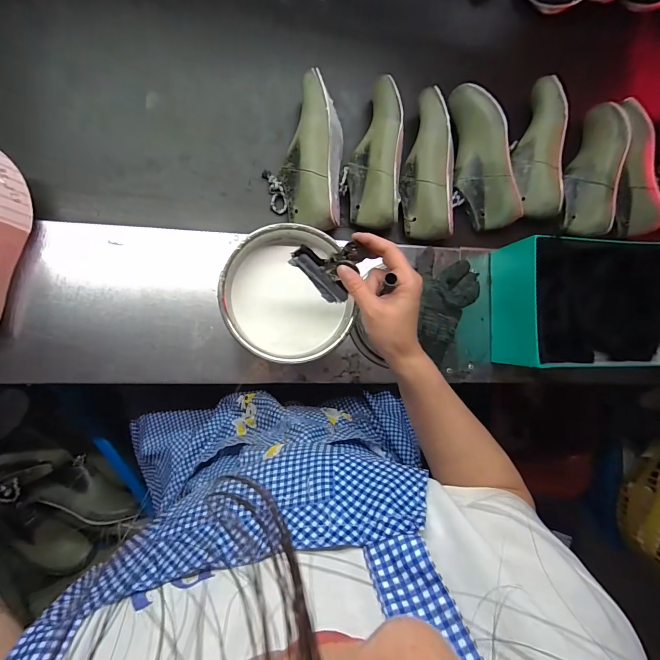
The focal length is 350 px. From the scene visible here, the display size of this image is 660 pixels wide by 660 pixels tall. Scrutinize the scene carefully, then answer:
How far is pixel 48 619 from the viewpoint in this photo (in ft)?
0.793

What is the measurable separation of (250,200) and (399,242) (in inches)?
10.17

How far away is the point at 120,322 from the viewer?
51.4 centimetres

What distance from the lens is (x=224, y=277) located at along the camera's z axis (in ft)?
1.420

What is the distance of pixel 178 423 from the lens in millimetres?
584

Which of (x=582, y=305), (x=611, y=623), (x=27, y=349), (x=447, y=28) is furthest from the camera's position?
(x=447, y=28)

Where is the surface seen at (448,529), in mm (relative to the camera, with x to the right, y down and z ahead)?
(80, 134, 238)

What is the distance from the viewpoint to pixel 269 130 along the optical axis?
0.579 meters

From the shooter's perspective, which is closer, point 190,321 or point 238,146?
point 190,321

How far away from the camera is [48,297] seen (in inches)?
19.43

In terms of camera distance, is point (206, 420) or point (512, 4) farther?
point (512, 4)

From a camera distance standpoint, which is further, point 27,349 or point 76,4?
point 76,4

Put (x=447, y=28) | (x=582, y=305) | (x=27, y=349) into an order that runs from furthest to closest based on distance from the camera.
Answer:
(x=447, y=28) → (x=582, y=305) → (x=27, y=349)

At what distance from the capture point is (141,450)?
1.964 feet

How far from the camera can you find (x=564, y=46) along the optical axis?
675 mm

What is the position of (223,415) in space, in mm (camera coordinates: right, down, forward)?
(-166, 134, 551)

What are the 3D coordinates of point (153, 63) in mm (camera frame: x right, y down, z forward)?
(-283, -428, 568)

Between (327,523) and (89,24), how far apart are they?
0.791 meters

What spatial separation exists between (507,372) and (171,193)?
0.637 m

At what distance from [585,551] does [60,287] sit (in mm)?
1307

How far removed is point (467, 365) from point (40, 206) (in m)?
0.699

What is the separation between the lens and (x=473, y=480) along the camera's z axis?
36.9 centimetres

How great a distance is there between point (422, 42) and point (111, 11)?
0.530m
